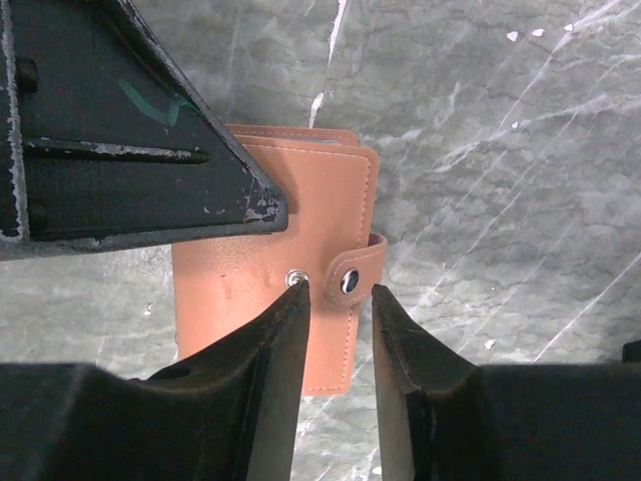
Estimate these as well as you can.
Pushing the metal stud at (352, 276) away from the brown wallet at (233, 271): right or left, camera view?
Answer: right
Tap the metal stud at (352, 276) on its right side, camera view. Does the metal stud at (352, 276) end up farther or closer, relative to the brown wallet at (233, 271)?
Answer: closer
